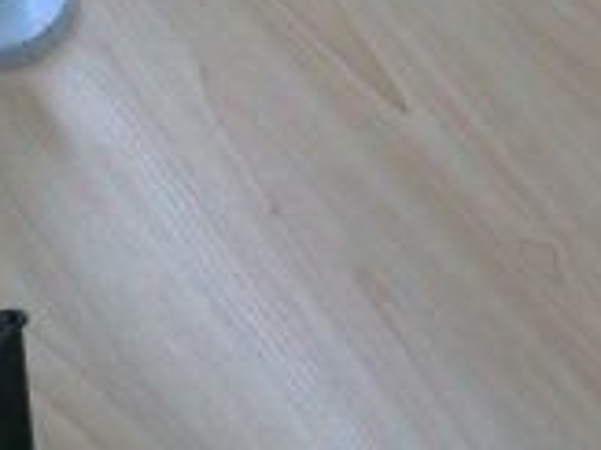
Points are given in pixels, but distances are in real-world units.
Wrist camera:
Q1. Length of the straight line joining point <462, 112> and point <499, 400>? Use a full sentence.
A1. The real-world distance between point <462, 112> and point <499, 400> is approximately 106 millimetres.

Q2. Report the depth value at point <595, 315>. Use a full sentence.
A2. Seen from the camera, point <595, 315> lies at a depth of 291 millimetres.

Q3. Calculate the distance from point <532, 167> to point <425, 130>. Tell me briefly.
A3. distance from point <532, 167> to point <425, 130> is roughly 42 millimetres

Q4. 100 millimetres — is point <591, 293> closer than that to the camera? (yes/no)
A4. No.

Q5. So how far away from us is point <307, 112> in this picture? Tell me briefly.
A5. By my estimate, point <307, 112> is 292 millimetres from the camera.

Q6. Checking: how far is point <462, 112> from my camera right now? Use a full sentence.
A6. The distance between the camera and point <462, 112> comes out to 303 millimetres.

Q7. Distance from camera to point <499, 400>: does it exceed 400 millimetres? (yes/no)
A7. No.

